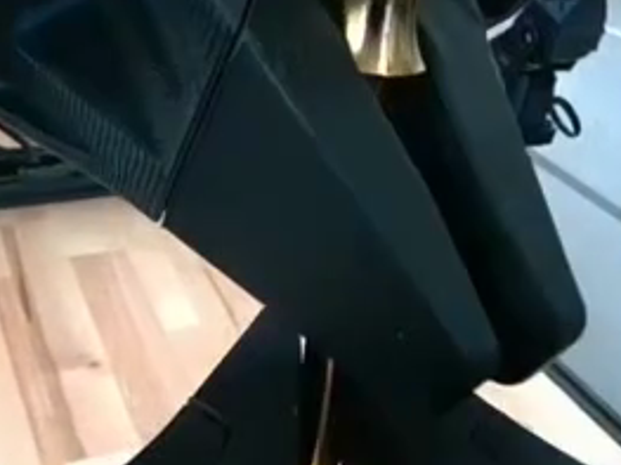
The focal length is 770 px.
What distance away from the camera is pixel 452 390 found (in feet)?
0.221

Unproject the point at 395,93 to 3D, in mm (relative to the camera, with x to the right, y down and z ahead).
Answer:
(8, -14, 75)

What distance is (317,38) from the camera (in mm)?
67

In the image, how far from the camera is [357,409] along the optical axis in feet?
0.283

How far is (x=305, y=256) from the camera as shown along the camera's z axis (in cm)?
7.0

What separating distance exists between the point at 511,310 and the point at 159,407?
0.413 metres

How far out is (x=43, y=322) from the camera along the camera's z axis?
1.650 feet

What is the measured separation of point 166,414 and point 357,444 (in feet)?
1.257

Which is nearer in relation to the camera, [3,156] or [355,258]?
[355,258]

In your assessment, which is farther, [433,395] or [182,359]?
[182,359]

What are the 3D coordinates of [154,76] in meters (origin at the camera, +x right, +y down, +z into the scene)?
(-0.016, -0.016, 0.078)

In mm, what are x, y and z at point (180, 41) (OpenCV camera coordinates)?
(-12, -18, 70)

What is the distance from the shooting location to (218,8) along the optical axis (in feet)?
0.213

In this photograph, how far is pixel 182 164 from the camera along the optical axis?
0.077 metres

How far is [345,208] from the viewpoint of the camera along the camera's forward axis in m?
0.065

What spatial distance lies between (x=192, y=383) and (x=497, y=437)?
423 millimetres

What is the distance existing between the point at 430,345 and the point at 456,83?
25mm

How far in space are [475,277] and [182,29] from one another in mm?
35

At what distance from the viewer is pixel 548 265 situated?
0.069 meters
